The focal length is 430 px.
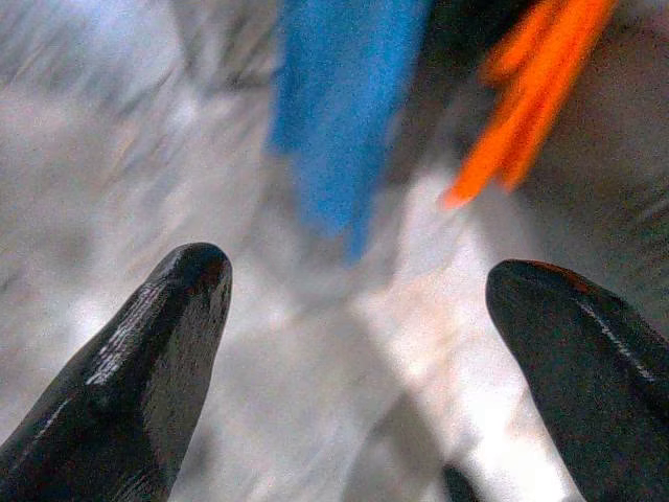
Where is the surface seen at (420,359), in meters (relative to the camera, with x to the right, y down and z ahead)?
(0.154, 0.203, 0.790)

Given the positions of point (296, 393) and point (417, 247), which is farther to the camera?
point (417, 247)

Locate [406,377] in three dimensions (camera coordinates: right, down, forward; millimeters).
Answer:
(124, 232, 773)

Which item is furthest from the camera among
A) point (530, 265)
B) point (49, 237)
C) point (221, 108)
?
point (221, 108)

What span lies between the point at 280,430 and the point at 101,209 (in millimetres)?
542

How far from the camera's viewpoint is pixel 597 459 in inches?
2.67

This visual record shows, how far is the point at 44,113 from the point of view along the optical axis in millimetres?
904

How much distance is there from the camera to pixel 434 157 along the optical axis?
98.3cm

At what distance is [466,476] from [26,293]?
2.778 feet

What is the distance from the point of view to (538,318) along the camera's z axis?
0.274 feet

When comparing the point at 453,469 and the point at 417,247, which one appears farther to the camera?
the point at 417,247

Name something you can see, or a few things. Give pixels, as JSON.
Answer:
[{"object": "blue cloth", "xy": [341, 116]}]

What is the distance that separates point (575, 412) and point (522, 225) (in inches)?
34.49

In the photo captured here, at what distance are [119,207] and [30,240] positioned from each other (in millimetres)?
168

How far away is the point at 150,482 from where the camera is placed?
0.066m

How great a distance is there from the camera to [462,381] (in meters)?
0.784

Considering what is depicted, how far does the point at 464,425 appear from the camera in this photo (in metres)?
0.751

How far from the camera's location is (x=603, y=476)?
67 millimetres
